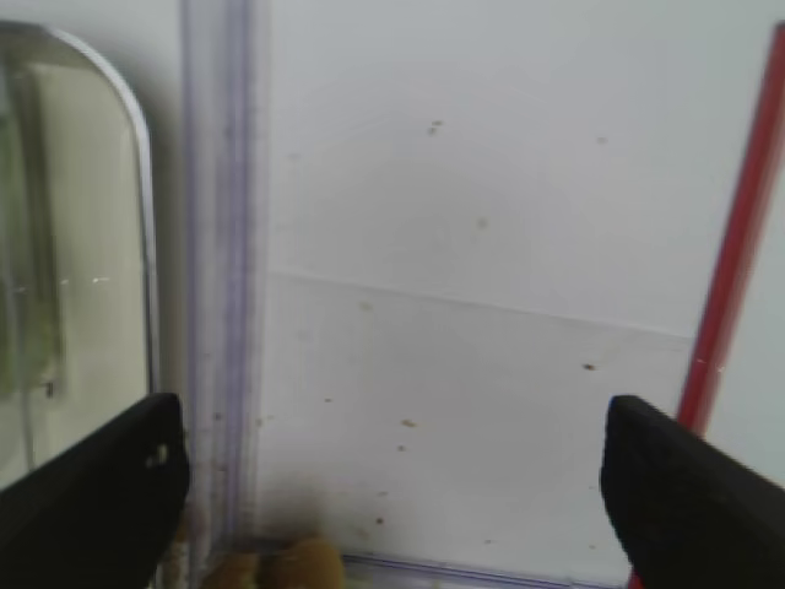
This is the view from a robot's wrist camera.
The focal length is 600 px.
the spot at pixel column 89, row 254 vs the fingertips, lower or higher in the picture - Higher
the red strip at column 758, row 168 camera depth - 19.4 cm
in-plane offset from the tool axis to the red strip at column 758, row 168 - Right by 11.7 cm, then up by 3.5 cm
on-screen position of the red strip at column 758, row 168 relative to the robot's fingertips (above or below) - Above
